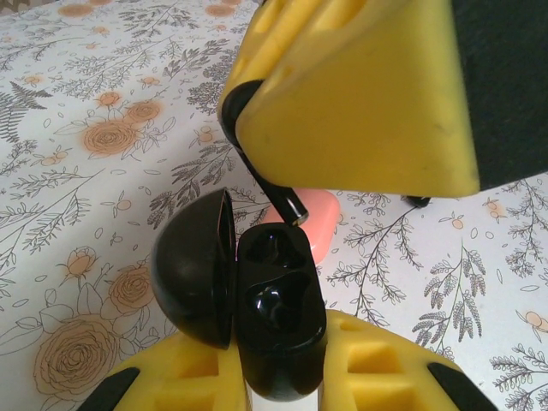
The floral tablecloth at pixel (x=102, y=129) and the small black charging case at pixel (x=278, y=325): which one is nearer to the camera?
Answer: the small black charging case
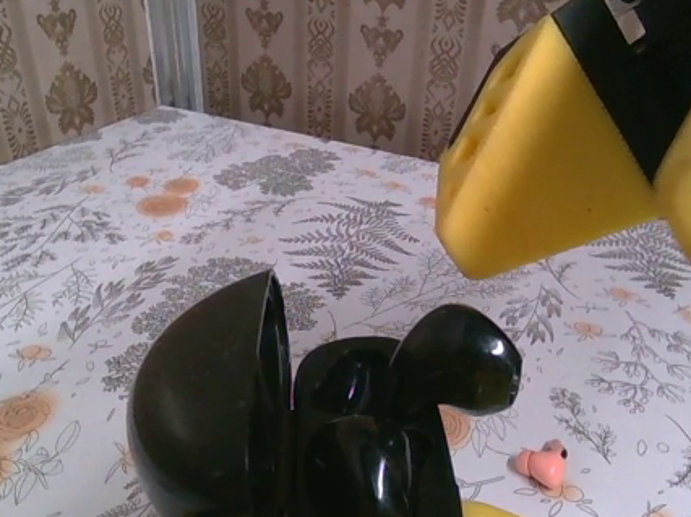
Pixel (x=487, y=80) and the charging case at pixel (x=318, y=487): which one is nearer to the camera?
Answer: the charging case at pixel (x=318, y=487)
